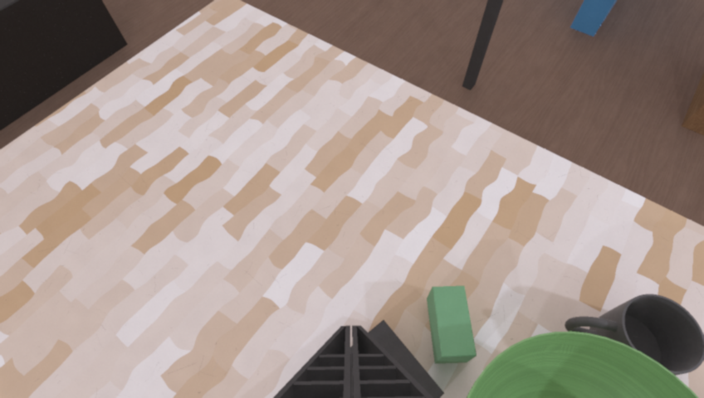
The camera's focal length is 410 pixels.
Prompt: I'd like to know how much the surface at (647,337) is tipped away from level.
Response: ~0 degrees.

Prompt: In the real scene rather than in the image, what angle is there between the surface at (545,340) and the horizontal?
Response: ~78 degrees.

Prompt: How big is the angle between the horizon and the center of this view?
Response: ~60 degrees.

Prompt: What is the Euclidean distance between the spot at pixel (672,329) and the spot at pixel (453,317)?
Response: ~219 mm.

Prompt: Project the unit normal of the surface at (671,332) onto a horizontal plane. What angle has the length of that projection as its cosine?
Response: ~1 degree.

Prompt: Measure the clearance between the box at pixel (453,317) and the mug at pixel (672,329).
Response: ~97 mm.

